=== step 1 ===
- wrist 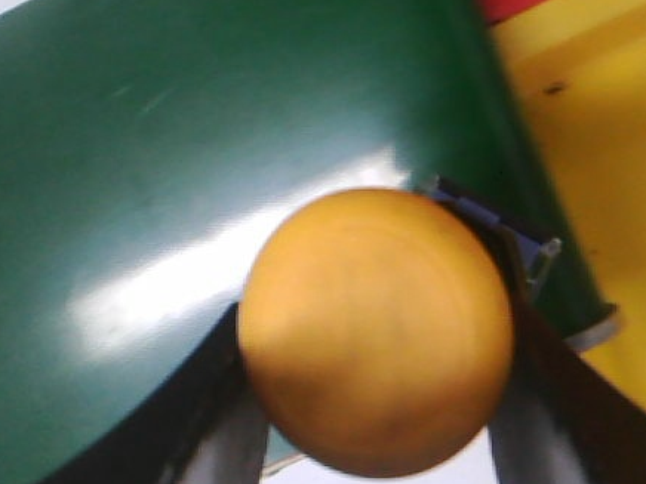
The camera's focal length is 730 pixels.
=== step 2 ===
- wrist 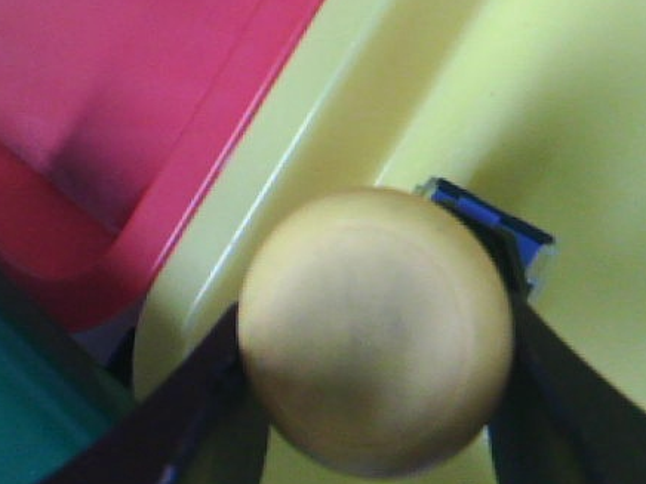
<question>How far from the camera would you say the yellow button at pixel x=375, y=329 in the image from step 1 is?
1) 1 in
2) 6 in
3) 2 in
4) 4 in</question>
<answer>4</answer>
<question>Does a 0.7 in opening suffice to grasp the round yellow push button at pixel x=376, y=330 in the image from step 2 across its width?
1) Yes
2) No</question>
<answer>2</answer>
